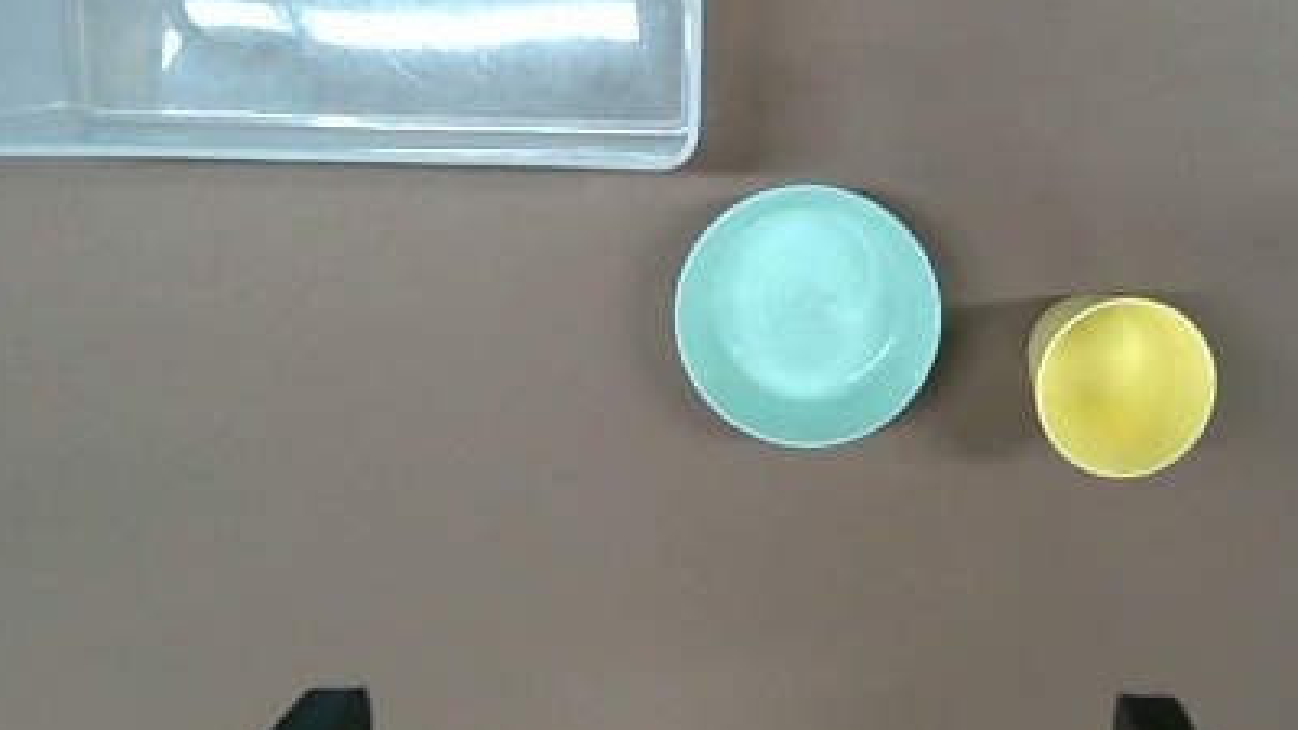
A puck slides from the cup horizontally toward the right border of the image. Will it go over the image's central vertical line?

no

If you push the cup toward the centre of the photo, on which side of it are you, right or left?

right

